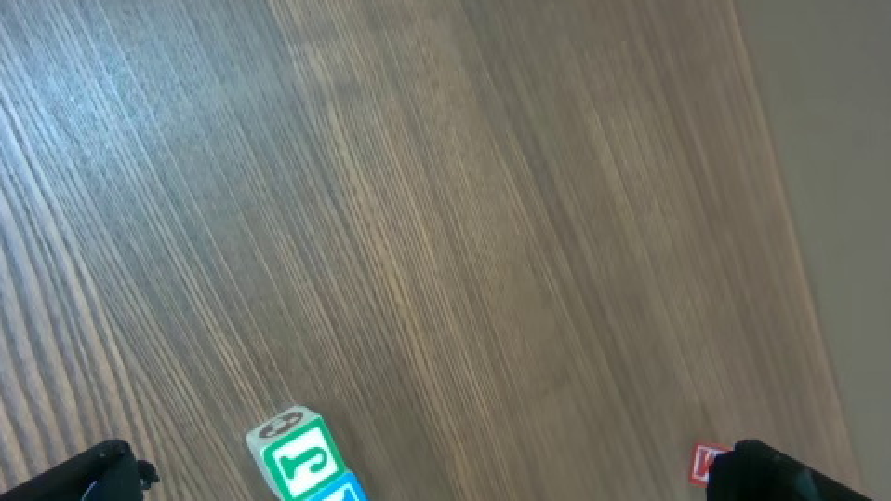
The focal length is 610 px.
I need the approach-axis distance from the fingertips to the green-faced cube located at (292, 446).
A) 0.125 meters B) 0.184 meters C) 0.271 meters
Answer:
A
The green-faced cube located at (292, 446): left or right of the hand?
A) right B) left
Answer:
B
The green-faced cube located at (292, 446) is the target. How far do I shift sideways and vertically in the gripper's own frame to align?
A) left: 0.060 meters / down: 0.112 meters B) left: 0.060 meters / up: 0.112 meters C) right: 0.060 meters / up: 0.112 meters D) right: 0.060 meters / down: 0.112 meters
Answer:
A
